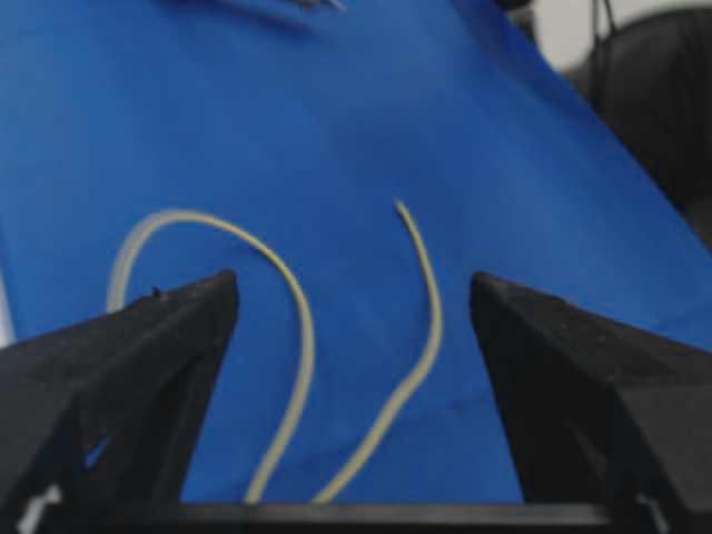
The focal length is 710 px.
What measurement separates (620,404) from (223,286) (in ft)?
0.284

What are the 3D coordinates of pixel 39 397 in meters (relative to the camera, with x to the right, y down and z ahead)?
(-0.034, 0.015, 0.078)

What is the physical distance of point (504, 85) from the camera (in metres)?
0.410

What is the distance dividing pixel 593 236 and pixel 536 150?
0.195 feet

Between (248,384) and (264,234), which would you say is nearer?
(248,384)

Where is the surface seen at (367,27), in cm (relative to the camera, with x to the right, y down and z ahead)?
(1.4, -13.9, 41.8)

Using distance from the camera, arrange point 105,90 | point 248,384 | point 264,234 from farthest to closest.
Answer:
point 105,90 > point 264,234 > point 248,384

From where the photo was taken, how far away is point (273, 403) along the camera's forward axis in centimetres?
29.3

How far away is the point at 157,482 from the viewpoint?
0.120 meters

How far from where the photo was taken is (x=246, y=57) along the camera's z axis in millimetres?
401

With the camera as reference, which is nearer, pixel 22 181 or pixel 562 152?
pixel 22 181

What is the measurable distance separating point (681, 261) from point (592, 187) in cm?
5.9

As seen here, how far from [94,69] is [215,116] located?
76 mm

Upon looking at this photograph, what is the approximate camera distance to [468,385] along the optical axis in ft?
1.021

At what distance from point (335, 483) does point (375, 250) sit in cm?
11.5

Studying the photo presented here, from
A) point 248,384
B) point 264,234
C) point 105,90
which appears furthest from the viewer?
point 105,90

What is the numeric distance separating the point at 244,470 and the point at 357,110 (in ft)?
0.672

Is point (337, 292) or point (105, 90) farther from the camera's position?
point (105, 90)

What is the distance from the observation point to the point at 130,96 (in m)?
0.381

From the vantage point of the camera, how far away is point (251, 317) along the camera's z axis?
0.314 metres

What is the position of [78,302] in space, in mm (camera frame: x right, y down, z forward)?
(-116, 17, 310)

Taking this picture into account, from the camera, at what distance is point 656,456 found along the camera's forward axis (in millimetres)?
71

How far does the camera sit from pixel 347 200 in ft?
1.173
